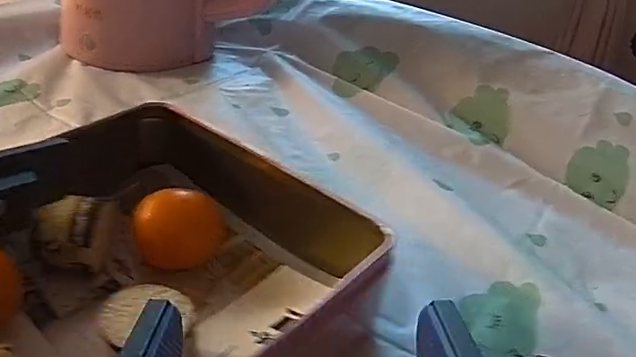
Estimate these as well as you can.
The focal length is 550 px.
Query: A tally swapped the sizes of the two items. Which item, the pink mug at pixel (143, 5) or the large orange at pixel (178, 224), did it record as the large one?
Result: the large orange
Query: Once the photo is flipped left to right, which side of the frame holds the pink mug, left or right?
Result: right
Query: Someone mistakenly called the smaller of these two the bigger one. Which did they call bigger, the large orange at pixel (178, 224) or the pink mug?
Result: the large orange
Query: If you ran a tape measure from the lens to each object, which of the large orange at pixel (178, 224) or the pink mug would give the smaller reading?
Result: the large orange
